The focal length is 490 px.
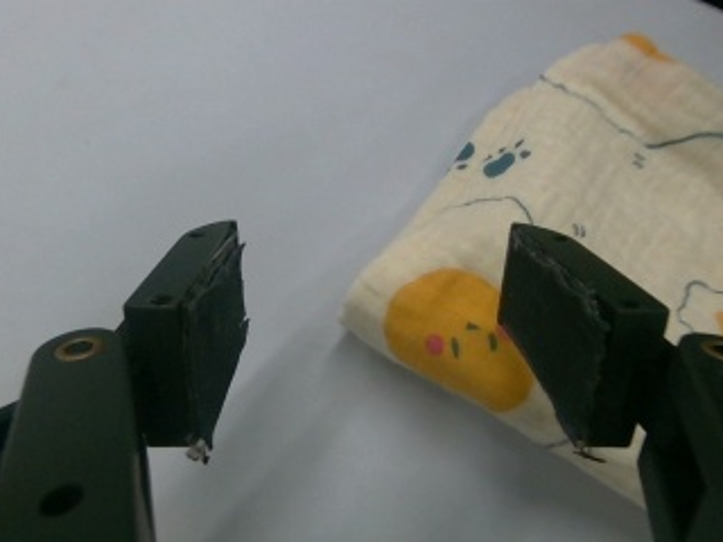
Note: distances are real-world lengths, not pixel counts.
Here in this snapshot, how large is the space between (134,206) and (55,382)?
112 mm

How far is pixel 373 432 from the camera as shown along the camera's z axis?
0.133m

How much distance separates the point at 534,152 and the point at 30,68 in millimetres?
197

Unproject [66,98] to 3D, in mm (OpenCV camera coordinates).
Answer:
(-114, -67, 184)

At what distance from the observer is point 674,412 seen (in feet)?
0.235

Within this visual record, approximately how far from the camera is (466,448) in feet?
0.437

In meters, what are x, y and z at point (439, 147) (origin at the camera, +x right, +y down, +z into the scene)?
(0.029, -0.047, 0.187)

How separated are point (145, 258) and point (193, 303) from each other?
89mm

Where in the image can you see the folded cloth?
[584,213]

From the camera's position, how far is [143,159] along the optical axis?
6.78 inches

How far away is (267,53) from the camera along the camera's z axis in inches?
8.08

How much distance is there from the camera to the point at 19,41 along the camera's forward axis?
0.197m

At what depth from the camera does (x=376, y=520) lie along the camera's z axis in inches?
4.81

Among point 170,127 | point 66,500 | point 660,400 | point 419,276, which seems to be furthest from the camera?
point 170,127

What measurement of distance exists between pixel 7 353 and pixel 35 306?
0.050ft

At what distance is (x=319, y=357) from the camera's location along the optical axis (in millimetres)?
142

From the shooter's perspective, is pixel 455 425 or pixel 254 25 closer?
pixel 455 425

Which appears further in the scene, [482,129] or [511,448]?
[482,129]
